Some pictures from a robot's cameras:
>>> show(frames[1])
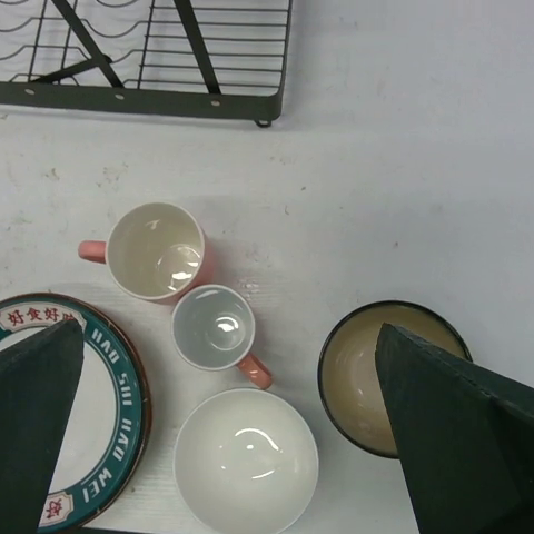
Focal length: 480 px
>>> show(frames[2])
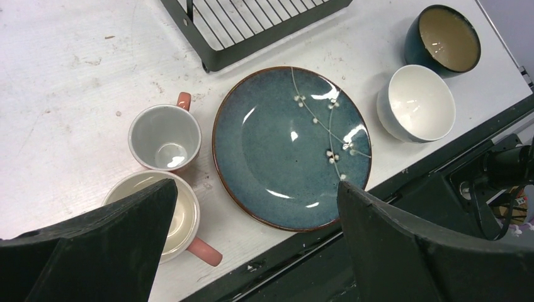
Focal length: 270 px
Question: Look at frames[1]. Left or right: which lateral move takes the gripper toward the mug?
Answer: left

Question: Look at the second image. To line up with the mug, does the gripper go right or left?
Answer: left

